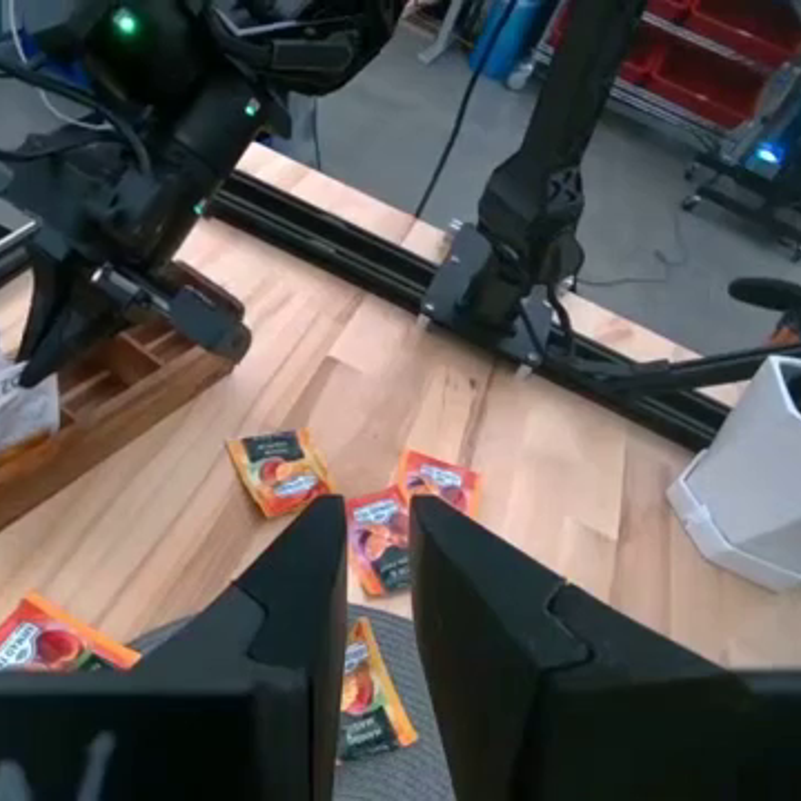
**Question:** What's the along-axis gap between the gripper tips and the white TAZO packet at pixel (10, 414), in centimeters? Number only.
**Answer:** 30.3

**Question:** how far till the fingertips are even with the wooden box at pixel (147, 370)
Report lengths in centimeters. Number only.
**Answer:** 38.2

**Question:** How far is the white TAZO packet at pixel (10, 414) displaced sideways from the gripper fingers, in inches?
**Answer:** 7.6 left

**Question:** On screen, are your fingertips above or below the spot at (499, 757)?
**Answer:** above

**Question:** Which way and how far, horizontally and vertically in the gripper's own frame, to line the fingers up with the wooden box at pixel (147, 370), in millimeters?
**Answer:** 127 left and 91 down

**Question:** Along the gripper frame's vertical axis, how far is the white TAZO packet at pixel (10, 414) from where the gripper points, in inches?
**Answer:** 3.7 down

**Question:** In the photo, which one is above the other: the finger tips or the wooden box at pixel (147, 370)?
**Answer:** the wooden box at pixel (147, 370)

